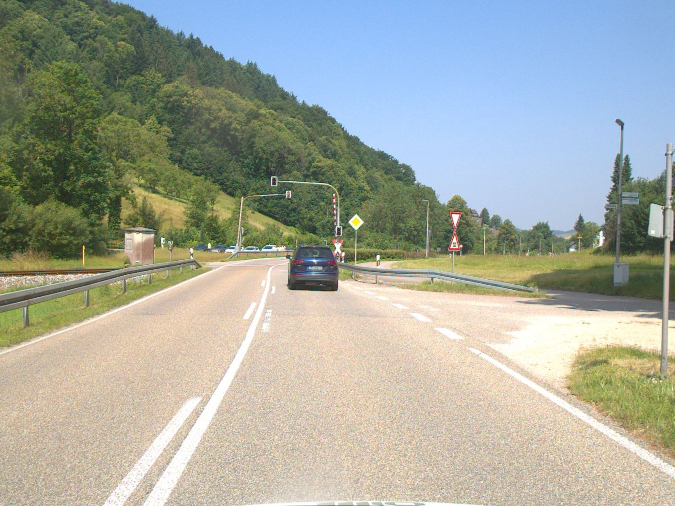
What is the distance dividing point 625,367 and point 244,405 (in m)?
4.58

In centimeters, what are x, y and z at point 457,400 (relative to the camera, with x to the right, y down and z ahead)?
(126, 147, 714)

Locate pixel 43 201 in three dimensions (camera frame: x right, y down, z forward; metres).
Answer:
(-27.76, -4.63, 64.12)

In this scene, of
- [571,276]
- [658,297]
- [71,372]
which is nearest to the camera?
[71,372]

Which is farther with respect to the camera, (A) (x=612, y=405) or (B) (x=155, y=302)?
(B) (x=155, y=302)

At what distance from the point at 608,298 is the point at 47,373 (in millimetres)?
19948

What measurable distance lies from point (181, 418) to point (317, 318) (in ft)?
29.2

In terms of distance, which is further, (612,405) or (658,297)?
(658,297)

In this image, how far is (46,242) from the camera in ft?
182

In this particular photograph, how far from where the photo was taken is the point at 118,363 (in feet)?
29.7

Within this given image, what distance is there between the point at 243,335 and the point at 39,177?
59.4 meters

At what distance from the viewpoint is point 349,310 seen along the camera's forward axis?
17.3m

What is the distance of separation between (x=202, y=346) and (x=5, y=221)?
4987 centimetres

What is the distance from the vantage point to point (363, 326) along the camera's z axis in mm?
13869

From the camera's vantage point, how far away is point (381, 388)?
7.70 m

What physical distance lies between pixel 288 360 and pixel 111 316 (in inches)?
276

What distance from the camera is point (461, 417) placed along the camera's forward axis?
637cm

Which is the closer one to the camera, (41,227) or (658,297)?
(658,297)

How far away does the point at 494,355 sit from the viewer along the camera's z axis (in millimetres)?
10247

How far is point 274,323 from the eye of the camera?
14213 millimetres

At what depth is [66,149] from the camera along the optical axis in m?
68.9

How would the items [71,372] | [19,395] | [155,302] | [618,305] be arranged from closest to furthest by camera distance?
1. [19,395]
2. [71,372]
3. [155,302]
4. [618,305]

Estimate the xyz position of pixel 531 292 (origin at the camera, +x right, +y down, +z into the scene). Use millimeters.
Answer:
(6928, 1348, 24404)
